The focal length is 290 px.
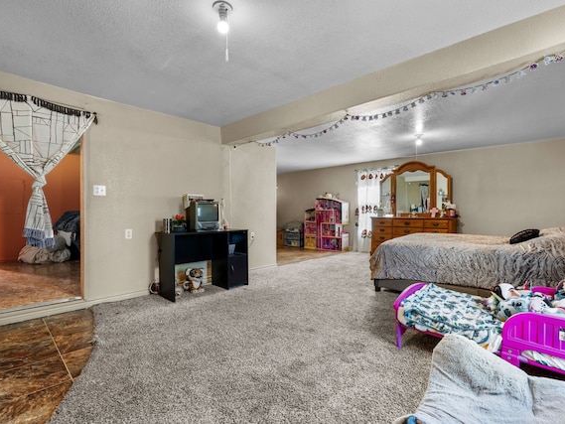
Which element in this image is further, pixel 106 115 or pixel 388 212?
pixel 388 212

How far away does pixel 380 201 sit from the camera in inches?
254

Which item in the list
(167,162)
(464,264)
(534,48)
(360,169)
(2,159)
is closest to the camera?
(534,48)

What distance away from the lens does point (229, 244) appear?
3727 mm

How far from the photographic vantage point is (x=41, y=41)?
2032mm

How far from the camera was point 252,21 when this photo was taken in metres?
1.82

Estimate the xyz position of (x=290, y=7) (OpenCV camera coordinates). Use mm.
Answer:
(45, -1180, 1698)

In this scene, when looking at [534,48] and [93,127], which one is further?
[93,127]

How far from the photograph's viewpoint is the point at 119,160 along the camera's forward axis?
126 inches

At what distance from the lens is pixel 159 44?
6.74ft

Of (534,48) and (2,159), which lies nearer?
(534,48)

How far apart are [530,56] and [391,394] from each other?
7.14ft

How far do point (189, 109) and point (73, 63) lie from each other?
1.22 m

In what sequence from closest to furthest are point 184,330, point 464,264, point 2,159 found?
point 184,330
point 464,264
point 2,159

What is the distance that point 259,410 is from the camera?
4.63 ft

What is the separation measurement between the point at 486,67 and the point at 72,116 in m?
3.54

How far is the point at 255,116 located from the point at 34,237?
102 inches

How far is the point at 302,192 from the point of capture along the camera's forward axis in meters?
8.10

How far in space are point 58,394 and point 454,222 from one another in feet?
18.8

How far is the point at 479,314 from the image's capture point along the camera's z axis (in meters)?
2.01

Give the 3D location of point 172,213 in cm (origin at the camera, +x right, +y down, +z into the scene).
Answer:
(-137, 3, 366)

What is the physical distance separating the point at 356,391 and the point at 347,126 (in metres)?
3.24

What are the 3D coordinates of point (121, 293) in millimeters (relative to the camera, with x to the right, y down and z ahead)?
(-1765, 893, 3221)
